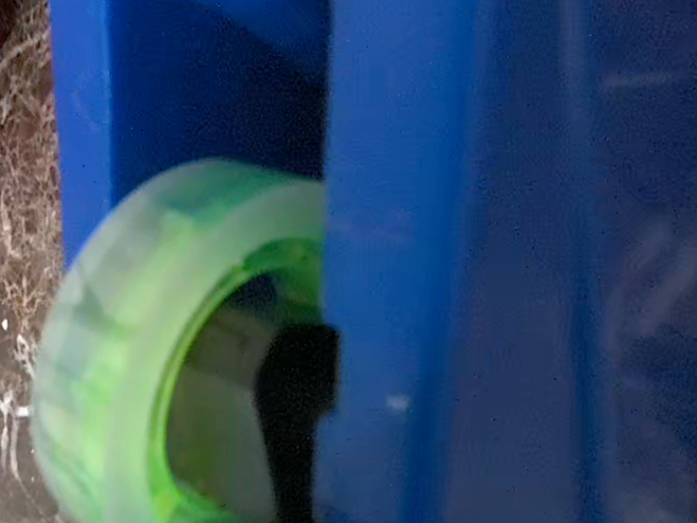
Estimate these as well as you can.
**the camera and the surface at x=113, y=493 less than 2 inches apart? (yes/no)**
no

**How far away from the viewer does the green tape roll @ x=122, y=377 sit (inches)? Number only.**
2.4

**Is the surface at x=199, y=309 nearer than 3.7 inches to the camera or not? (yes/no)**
yes

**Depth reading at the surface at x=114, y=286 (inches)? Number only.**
2.6

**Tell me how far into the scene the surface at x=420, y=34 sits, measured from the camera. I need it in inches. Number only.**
2.1

